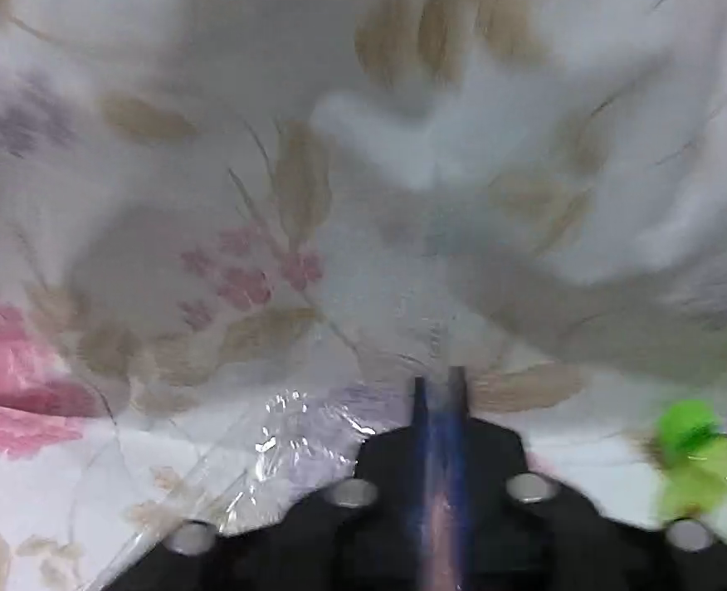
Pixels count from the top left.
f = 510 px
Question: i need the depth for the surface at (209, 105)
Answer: 14.1 cm

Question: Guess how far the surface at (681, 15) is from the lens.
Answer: 12.1 cm

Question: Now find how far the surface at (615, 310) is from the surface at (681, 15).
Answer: 11.9 cm

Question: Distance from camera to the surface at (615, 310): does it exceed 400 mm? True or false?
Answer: false

